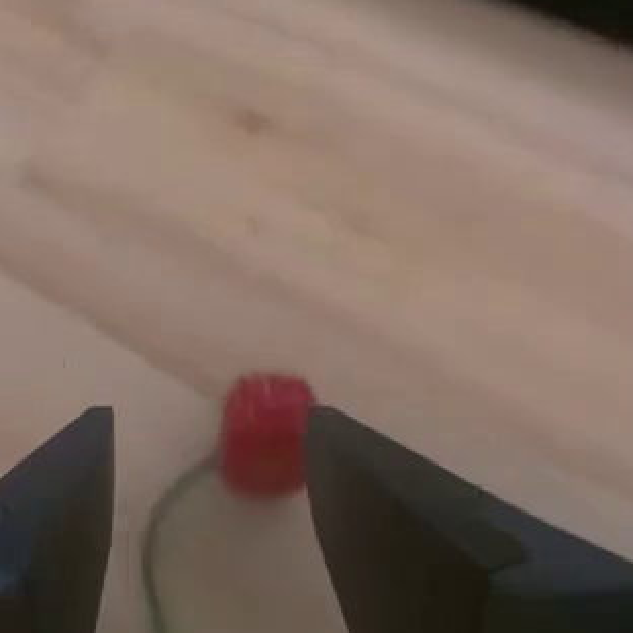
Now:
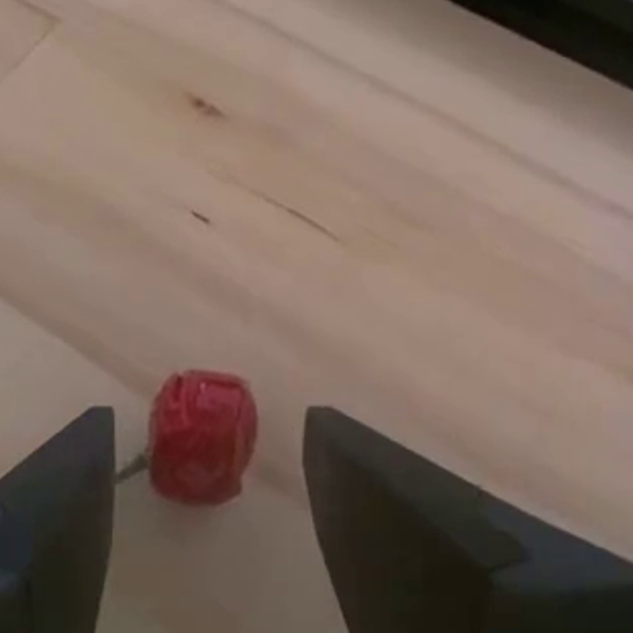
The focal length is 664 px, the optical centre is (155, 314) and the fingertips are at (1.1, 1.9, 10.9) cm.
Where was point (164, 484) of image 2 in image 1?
[232, 480]
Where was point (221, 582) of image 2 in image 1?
[290, 572]
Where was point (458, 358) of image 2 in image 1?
[515, 349]
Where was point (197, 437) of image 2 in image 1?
[262, 435]
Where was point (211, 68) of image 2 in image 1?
[257, 82]
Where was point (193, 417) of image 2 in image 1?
[259, 417]
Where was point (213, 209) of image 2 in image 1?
[267, 216]
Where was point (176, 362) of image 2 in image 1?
[240, 365]
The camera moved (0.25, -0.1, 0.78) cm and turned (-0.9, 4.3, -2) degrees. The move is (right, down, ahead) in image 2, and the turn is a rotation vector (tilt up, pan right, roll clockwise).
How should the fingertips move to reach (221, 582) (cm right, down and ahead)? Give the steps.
Same point in image 1: (290, 572)
Lens distortion: small
Corrected for the turn = (290, 572) rotated by (0.9, -4.3, 2) degrees = (229, 561)
Disparity in y = 561 - 582 = -21 px
Pixels from centre = 561 - 314 = 247 px
Depth = (focal length * move down - pixels from centre * move ahead) / disparity = (664 * (-0.1) - 247 * 0.78) / (-21) = (-66.4 - 192.66) / (-21) = -259.06 / (-21) = 12.3 cm
Right of the camera = (x - centre x) * depth / focal length = (221 - 155) * 12.3 / 664 = 1.2 cm
Down from the camera = (y - centre y) * depth / focal length = (582 - 314) * 12.3 / 664 = 5.0 cm
Offset = (right, down, depth) - fingertips = (1.2, 5.0, 12.3) - (1.1, 1.9, 10.9) = (0.1, 3.1, 1.4) cm
Is that point where the fingertips would close? no
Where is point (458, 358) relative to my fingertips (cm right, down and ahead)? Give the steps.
Same point in image 1: (515, 349)
Lens distortion: small
Corrected for the turn = (515, 349) rotated by (0.9, -4.3, 2) degrees = (451, 349)
Disparity in y = 349 - 358 = -9 px, too small to triangulate
Estimated depth ≈ 14.1 cm
Right of the camera = (x - centre x) * depth / focal length = (458 - 155) * 14.1 / 664 = 6.4 cm
Down from the camera = (y - centre y) * depth / focal length = (358 - 314) * 14.1 / 664 = 0.9 cm
Offset = (right, down, depth) - fingertips = (6.4, 0.9, 14.1) - (1.1, 1.9, 10.9) = (5.3, -1.0, 3.2) cm
Is that point where the fingertips would close? no
